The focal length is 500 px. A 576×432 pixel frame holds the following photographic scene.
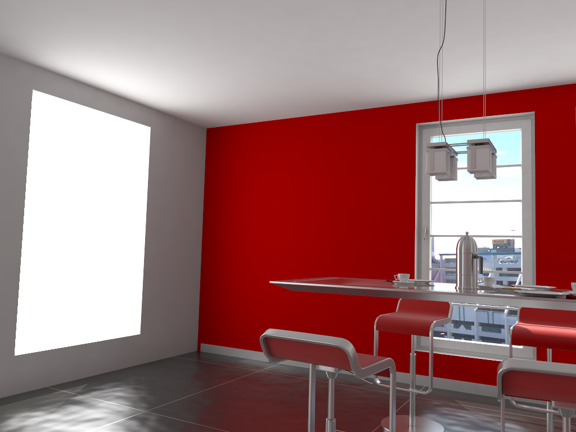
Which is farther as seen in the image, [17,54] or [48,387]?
[48,387]

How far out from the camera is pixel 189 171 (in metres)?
5.66

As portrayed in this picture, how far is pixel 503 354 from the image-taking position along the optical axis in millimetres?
4271

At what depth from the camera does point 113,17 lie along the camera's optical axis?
3.14 m

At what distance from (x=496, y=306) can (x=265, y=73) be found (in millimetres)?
2803

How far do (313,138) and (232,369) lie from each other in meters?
2.47

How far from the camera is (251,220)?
5.52m

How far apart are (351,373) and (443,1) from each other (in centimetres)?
212

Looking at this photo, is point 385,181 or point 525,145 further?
point 385,181

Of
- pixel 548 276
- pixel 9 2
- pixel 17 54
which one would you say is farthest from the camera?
pixel 548 276

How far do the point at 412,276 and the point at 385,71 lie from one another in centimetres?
186

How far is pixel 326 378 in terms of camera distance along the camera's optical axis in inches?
183

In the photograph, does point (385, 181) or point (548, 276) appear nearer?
point (548, 276)

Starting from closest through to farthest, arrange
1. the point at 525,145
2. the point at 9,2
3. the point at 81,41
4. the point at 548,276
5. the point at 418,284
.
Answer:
1. the point at 418,284
2. the point at 9,2
3. the point at 81,41
4. the point at 548,276
5. the point at 525,145

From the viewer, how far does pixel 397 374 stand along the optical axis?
457 centimetres

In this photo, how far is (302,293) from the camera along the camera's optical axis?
513 cm

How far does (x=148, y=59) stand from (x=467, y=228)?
307 centimetres

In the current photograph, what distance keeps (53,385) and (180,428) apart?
5.10ft

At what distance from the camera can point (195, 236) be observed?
5733 mm

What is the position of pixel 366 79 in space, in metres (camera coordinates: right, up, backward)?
(0.65, 1.13, -4.13)

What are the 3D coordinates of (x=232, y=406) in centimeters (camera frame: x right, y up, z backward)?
(-41, -142, -372)

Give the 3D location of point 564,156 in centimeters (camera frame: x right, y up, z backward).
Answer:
(225, 48, -407)

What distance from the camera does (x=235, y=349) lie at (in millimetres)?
5461
